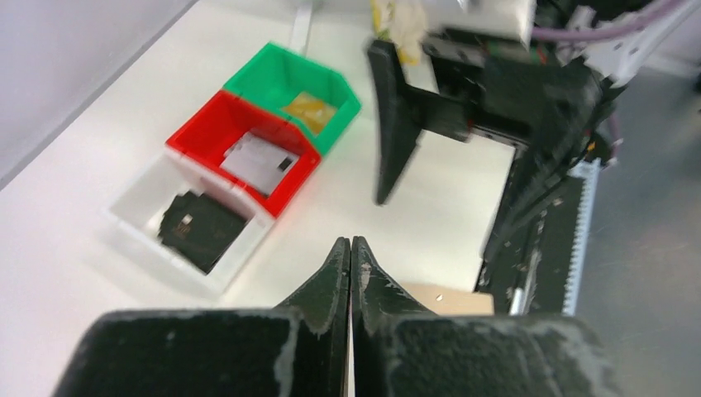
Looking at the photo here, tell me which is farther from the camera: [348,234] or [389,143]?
[348,234]

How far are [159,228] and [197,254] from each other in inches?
3.12

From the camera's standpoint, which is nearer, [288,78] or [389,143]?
[389,143]

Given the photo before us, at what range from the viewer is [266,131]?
0.550 meters

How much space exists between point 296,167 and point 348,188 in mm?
88

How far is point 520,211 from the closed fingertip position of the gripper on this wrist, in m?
0.128

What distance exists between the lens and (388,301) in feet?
0.267

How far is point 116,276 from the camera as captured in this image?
484 millimetres

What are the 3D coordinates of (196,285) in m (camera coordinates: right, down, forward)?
(-0.216, 0.116, 0.480)

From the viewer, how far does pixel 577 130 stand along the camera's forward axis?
0.591ft

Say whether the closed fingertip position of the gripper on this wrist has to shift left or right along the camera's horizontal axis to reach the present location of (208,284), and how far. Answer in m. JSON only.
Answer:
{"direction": "left", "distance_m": 0.180}

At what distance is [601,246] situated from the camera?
1.699ft

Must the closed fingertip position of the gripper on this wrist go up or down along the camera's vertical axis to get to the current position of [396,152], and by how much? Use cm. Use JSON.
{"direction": "up", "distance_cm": 5.4}

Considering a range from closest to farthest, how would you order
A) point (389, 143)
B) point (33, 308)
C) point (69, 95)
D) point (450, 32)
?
point (450, 32)
point (389, 143)
point (33, 308)
point (69, 95)

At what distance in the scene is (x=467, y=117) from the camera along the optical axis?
25.4cm

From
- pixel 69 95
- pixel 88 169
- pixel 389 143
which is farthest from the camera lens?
pixel 69 95

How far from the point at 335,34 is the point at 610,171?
1.814 ft

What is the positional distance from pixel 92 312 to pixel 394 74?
0.491 metres

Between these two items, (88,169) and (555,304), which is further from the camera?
(88,169)

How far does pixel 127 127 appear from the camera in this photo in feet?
1.968

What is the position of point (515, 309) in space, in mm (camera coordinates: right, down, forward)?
(212, 146, 474)

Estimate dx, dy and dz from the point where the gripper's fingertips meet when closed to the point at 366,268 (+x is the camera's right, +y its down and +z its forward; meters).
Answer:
(0.005, 0.002, -0.044)

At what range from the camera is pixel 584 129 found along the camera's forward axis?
7.22 inches

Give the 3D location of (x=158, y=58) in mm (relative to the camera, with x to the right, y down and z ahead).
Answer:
(-378, -270, 677)

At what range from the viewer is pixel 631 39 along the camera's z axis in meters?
0.411

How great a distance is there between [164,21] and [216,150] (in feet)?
1.190

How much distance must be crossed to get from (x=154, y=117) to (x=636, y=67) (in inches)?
28.21
